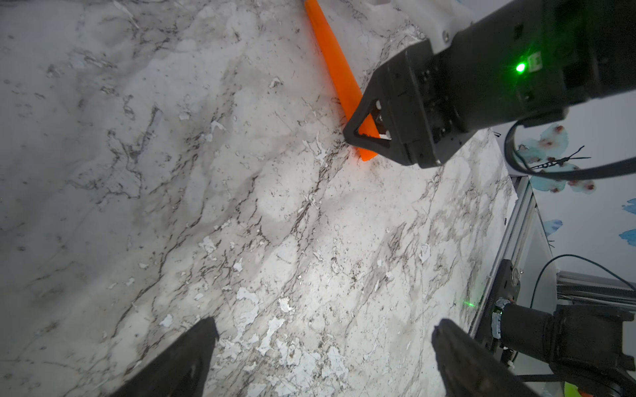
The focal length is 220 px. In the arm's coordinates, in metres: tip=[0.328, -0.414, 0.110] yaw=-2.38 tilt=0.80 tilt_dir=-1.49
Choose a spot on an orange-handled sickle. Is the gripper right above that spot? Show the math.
Orange-handled sickle: at (319, 23)
Where the gripper would land: (255, 284)
Error right in the image ≈ 0.049 m
Error up in the image ≈ 0.220 m
Image right, in the arm's axes = (cos(yaw), sin(yaw)) = (cos(-2.38), sin(-2.38)) = (-0.724, -0.690)
Image up, in the arm's axes = (-sin(yaw), cos(yaw)) = (0.690, -0.724)
Move = error right * image right + error up * image up = 0.049 * (-0.724, -0.690) + 0.220 * (0.690, -0.724) = (0.116, -0.193) m
New position = tip + move = (0.328, -0.414) + (0.116, -0.193) = (0.444, -0.607) m
Distance to move = sqrt(0.116^2 + (-0.193)^2) = 0.225 m
Lined up (within 0.02 m)? 0.225 >= 0.02, so no
